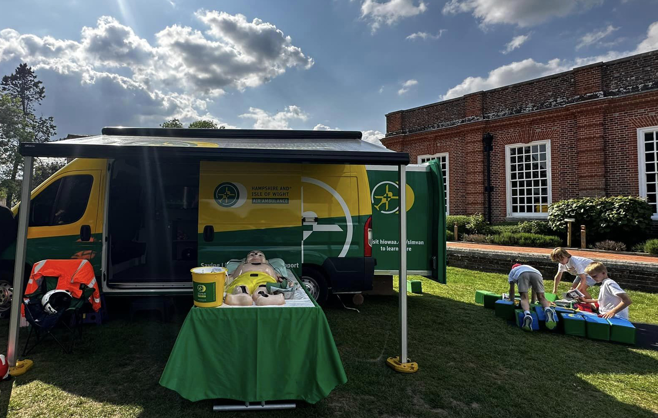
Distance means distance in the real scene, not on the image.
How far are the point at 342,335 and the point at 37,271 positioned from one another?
366 centimetres

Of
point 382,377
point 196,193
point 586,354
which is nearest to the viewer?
point 382,377

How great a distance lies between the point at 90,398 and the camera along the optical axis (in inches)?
111

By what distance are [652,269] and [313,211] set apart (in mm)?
6445

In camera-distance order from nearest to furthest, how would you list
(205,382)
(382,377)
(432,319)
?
(205,382)
(382,377)
(432,319)

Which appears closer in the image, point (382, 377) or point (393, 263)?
point (382, 377)

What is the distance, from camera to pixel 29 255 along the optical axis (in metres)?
4.42

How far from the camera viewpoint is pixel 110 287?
4.46m

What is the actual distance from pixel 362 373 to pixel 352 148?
7.44 feet

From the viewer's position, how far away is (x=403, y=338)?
3.42 meters

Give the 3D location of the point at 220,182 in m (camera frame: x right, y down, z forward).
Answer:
(-1.53, -0.37, 4.71)

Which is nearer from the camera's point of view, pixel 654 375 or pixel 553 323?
pixel 654 375

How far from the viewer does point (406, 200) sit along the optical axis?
5.76 metres

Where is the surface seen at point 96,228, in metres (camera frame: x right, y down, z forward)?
(-3.11, 0.26, 4.48)

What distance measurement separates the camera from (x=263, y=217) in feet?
15.6

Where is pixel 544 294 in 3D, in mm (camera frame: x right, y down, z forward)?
(3328, 1323, 5168)

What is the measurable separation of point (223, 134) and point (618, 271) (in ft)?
25.4

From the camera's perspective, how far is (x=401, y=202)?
11.2 ft

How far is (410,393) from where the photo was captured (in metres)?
2.97

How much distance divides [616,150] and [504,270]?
684 cm

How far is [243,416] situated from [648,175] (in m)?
13.5

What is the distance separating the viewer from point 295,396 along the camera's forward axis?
8.73ft

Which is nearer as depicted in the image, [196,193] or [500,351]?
[500,351]
